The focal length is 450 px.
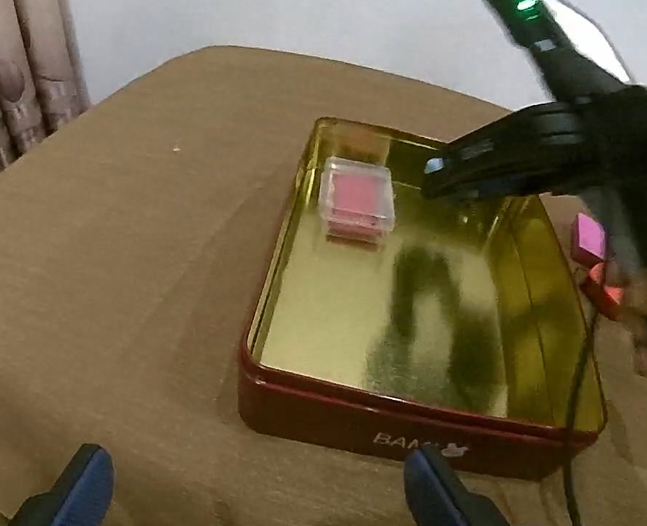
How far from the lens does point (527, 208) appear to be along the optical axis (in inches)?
11.72

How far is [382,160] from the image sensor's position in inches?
13.27

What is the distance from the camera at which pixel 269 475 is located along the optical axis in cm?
17.7

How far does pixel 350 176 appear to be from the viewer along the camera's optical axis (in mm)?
313

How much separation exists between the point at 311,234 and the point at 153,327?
0.120 metres

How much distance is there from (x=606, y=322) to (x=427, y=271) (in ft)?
0.475

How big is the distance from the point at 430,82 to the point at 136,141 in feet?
1.353

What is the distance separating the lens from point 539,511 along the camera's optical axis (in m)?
0.176

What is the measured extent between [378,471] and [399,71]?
1.830 ft

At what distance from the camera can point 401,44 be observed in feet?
1.865

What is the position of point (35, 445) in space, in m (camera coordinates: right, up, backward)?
(-0.165, -0.102, -0.203)

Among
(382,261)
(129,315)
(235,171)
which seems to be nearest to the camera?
(129,315)

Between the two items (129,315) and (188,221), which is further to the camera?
(188,221)

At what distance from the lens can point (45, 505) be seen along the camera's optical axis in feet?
0.218

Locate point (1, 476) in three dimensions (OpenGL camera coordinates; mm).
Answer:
(-244, -157, -245)

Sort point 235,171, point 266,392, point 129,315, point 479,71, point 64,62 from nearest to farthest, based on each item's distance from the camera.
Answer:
point 266,392
point 129,315
point 235,171
point 479,71
point 64,62

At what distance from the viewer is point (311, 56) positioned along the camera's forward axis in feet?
1.998

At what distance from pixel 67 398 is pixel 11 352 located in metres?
0.054

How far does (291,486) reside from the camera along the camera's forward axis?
17.5cm

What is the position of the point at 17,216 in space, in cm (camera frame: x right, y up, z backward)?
(-23.5, 4.5, -29.0)

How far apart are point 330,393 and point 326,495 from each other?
54mm

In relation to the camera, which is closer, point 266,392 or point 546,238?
point 266,392

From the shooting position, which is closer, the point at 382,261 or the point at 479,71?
the point at 382,261
